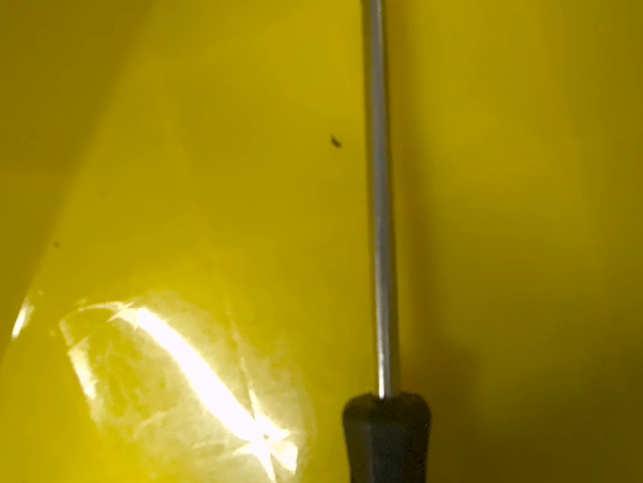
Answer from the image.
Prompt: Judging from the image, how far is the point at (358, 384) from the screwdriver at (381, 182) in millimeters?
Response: 39

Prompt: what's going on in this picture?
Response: a metal shaft with a black handle is lying on a shiny yellow surface with a bright glare on it.

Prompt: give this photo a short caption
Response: black-handled tool on glossy yellow

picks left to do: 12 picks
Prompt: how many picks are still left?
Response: there are 12 picks left.

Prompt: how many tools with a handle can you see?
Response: just one

